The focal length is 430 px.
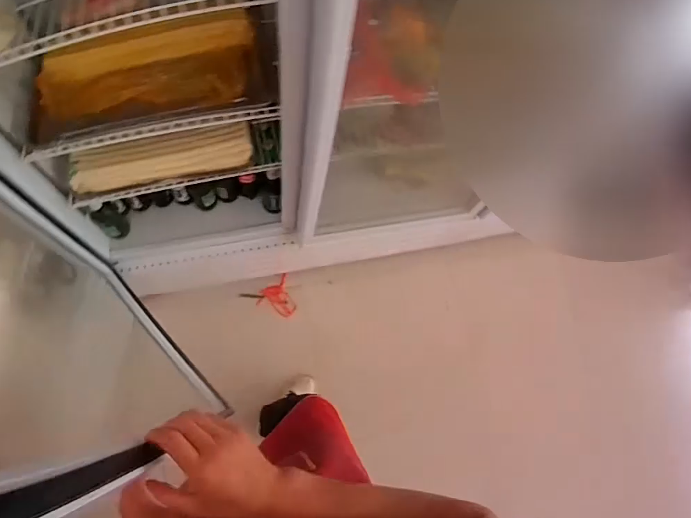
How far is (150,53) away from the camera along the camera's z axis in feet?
2.31

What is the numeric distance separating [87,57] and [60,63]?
0.06m

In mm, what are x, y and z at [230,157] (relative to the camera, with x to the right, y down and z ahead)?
(-246, -224, 889)

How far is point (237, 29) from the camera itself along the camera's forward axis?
0.75 m

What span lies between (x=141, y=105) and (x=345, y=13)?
17.34 inches

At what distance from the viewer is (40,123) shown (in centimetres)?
64.5

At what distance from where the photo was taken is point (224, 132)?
34.71 inches

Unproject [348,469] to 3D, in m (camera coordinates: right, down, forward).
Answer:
(0.018, 0.312, 0.589)

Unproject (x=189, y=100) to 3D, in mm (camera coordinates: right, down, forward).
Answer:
(-271, -292, 701)

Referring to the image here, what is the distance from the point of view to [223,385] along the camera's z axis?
1525 millimetres

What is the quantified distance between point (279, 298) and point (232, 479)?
45.93 inches

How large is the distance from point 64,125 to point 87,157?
12.8 centimetres

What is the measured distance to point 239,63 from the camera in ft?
2.41

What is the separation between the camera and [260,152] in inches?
39.86

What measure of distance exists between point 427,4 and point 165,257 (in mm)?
986

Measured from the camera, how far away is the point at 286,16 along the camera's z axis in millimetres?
496

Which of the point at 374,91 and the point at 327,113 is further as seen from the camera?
the point at 374,91

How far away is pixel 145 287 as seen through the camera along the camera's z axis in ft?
3.90

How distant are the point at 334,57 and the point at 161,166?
51.5 cm
